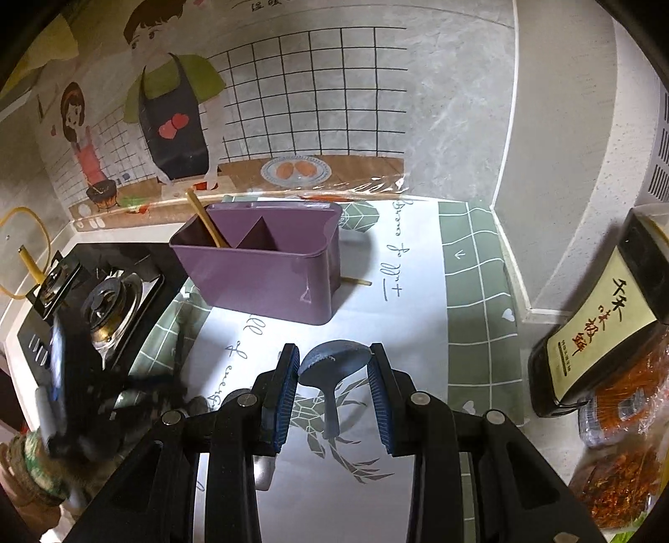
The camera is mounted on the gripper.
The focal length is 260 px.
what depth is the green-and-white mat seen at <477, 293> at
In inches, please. 10.6
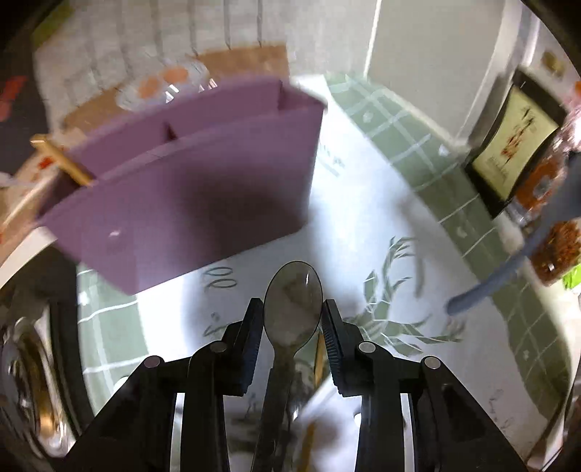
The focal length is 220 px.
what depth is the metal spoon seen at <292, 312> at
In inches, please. 4.9
